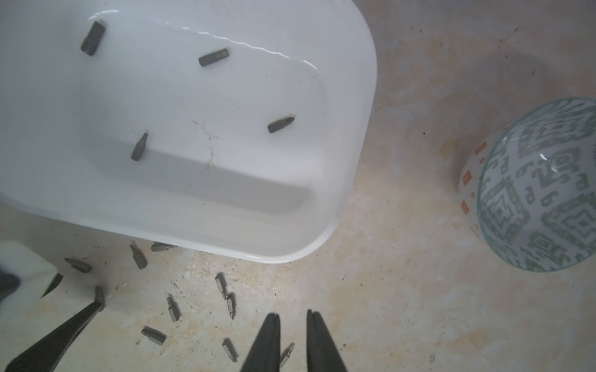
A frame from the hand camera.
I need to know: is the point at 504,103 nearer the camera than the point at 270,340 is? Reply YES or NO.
NO.
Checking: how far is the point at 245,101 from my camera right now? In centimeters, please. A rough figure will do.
Approximately 19 centimetres.
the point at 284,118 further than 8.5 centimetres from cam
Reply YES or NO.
YES.
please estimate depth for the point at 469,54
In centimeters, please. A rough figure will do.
Approximately 19 centimetres.
